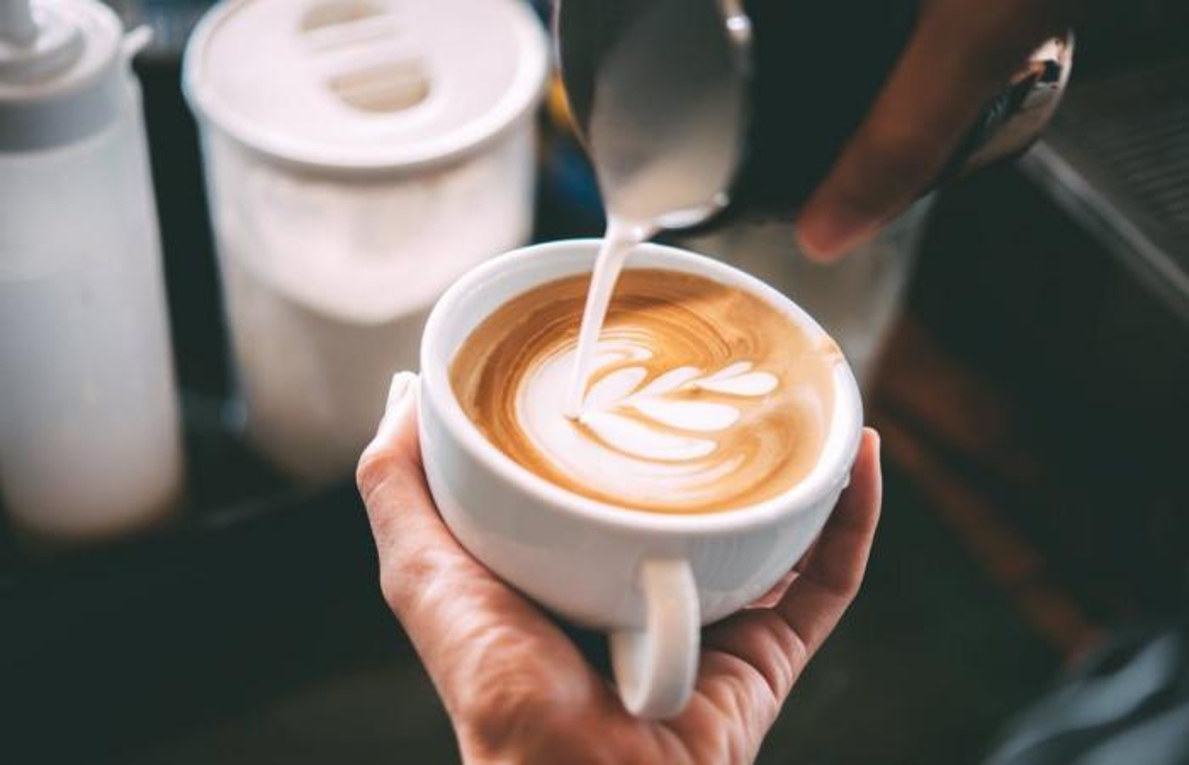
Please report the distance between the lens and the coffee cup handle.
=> ~17.2 inches
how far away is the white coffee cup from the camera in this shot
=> ~17.4 inches
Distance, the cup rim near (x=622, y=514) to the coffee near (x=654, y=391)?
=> ~2.5 inches
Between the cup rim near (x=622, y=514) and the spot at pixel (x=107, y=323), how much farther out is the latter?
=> ~7.9 inches
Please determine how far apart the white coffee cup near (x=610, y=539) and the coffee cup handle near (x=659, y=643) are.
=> ~1.0 inches
